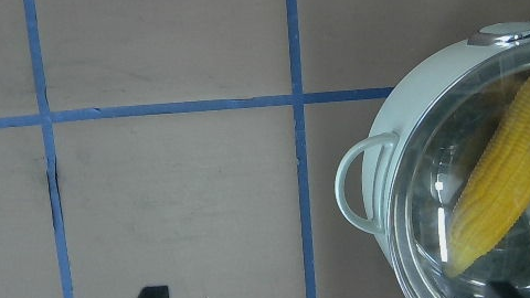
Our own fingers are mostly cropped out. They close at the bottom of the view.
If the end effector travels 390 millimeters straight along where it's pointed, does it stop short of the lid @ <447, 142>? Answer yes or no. no
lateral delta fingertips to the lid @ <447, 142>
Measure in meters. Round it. The side offset from the fingertips to the lid @ <447, 142> works out to 0.13 meters right.
